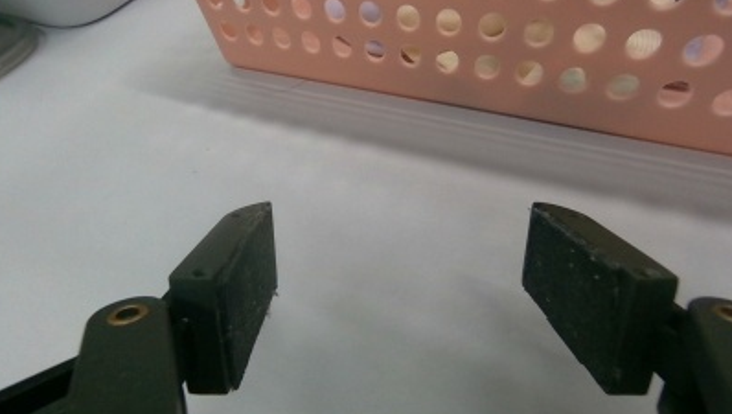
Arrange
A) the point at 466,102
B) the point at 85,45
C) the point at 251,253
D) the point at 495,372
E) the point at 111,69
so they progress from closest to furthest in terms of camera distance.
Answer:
the point at 251,253 < the point at 495,372 < the point at 466,102 < the point at 111,69 < the point at 85,45

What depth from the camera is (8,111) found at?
211mm

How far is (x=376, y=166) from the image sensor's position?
0.501ft

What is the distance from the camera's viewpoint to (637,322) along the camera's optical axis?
0.200ft

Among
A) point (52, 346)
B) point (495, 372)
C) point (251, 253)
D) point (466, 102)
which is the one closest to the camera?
point (251, 253)

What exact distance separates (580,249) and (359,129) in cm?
11.1

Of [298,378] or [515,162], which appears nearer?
[298,378]

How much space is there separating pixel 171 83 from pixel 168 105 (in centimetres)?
1.9

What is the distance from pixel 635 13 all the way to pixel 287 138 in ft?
0.413

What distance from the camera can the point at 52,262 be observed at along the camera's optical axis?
0.145 m

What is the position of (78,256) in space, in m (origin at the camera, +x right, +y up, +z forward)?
(-0.105, -0.018, 0.145)

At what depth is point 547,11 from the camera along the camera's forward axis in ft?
0.399

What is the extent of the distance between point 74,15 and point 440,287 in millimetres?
283

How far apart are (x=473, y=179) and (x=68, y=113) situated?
0.202 meters

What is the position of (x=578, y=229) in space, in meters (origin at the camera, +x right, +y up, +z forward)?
(0.041, -0.004, 0.076)

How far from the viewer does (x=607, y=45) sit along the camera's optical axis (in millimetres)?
122

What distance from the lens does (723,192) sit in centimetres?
12.6

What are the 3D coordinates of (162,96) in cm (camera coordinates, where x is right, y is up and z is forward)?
(-10.2, 5.5, 20.1)

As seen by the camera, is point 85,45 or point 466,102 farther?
point 85,45

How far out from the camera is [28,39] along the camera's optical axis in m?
0.247

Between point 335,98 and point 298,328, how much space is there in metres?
0.106

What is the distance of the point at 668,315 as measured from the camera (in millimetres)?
61

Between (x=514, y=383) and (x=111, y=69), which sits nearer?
(x=514, y=383)
